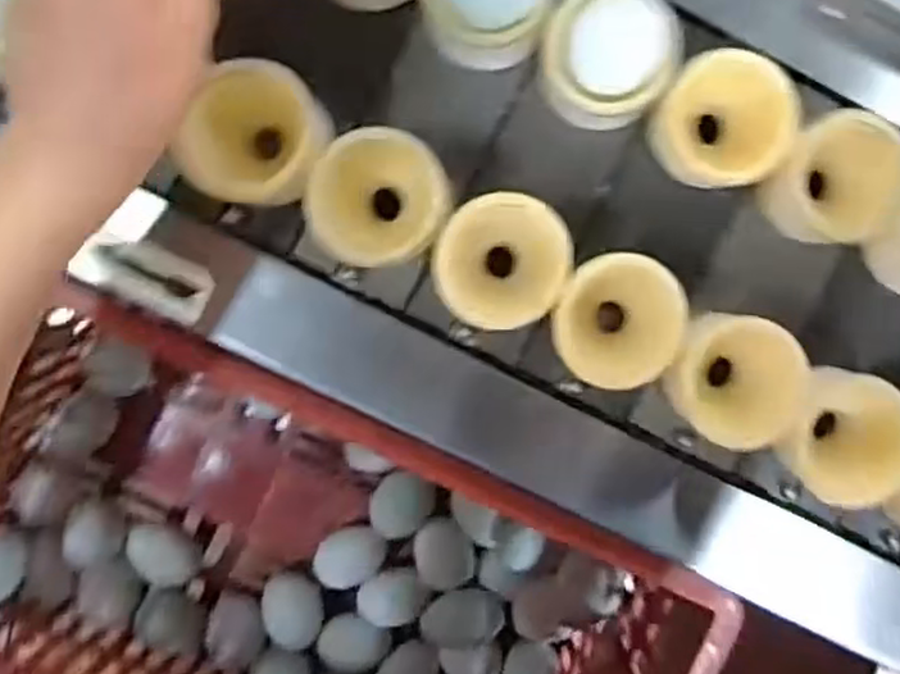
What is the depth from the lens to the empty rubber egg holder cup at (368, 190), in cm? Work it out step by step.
Edges: (302, 197), (452, 197)
True span across the view ≈ 7.0 cm
Apparent span = 452 - 302 = 150 px
Focal length ≈ 870 px
Depth = focal length · true span / apparent span = 870 · 7.0 / 150 = 40.6 cm
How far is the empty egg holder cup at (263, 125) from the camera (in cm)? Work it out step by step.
Edges: (289, 70), (218, 202)
True span across the view ≈ 6.9 cm
Apparent span = √((289 - 218)² + (202 - 70)²) = 150 px
Depth = focal length · true span / apparent span = 870 · 6.9 / 150 = 40.0 cm
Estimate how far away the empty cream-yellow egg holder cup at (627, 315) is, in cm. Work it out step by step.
Edges: (550, 321), (689, 321)
True span across the view ≈ 6.8 cm
Apparent span = 689 - 550 = 139 px
Depth = focal length · true span / apparent span = 870 · 6.8 / 139 = 42.6 cm
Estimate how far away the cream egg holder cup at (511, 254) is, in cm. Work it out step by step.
Edges: (430, 263), (573, 263)
True span across the view ≈ 6.8 cm
Apparent span = 573 - 430 = 143 px
Depth = focal length · true span / apparent span = 870 · 6.8 / 143 = 41.4 cm
